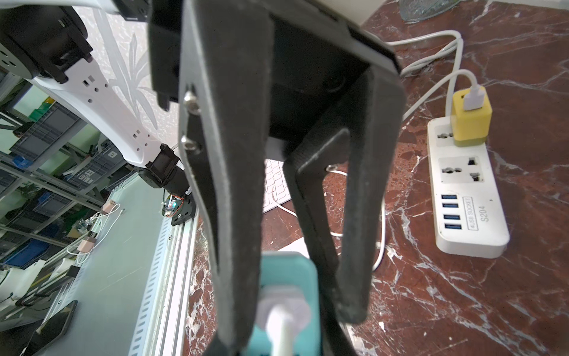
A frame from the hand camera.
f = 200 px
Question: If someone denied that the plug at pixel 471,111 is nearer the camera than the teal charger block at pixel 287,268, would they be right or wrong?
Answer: right

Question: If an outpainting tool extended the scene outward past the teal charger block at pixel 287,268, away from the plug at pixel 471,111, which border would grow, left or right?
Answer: left

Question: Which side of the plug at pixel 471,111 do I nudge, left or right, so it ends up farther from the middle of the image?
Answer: left

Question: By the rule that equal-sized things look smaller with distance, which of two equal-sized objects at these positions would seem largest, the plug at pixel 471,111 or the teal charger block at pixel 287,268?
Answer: the teal charger block

